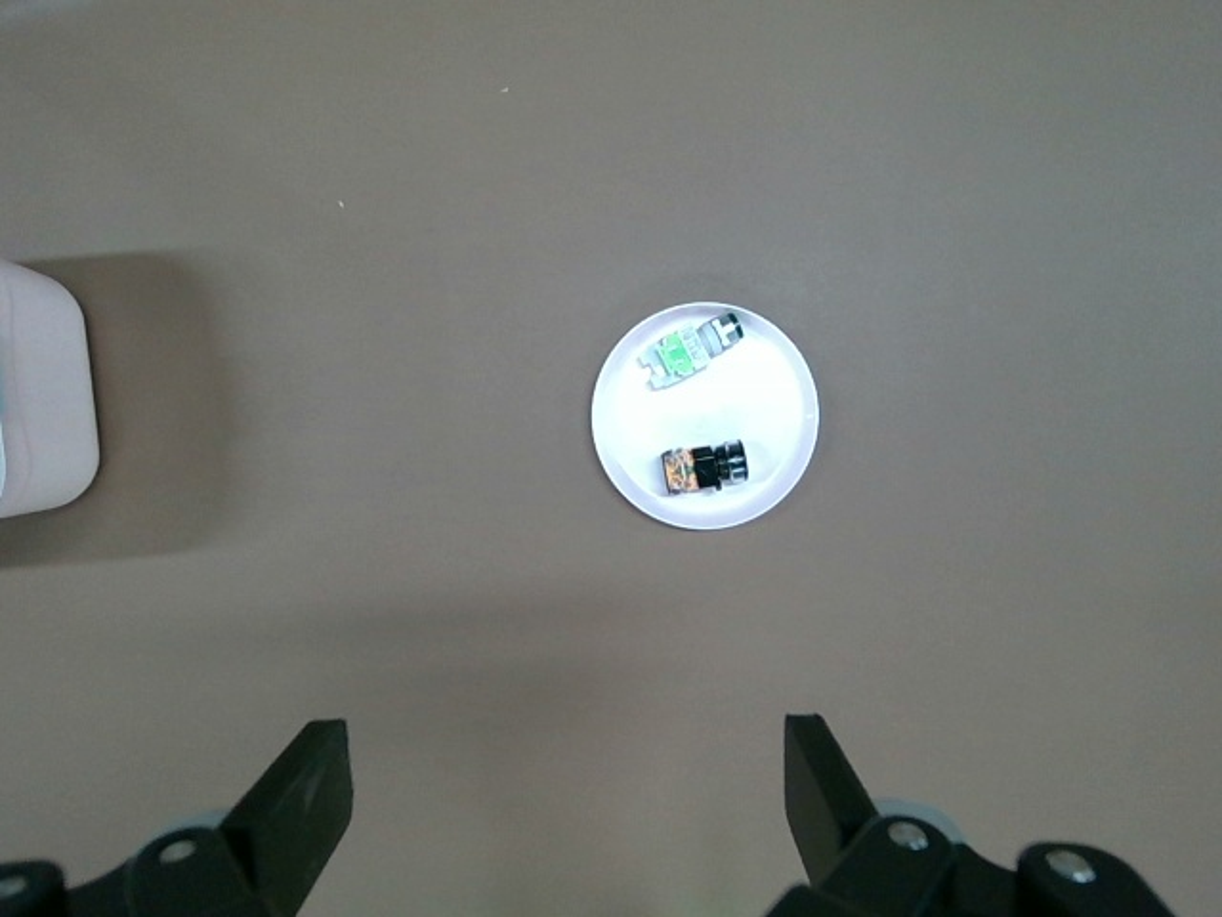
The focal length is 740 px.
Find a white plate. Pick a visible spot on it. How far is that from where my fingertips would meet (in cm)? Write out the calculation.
Where the fingertips would meet: pixel (566, 730), depth ≈ 16.4 cm
White plate: pixel (753, 396), depth ≈ 61.2 cm
Ahead = object depth − fingertip depth = 61.2 − 16.4 = 44.8 cm
Right of the fingertips ≈ 12.5 cm
Down from the fingertips ≈ -11.4 cm
Straight-line distance = √(ahead² + right² + down²) = √(44.8² + 12.5² + (-11.4)²) = 47.9 cm
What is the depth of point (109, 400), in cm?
62.9
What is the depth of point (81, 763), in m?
0.638
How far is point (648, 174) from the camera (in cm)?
61.4
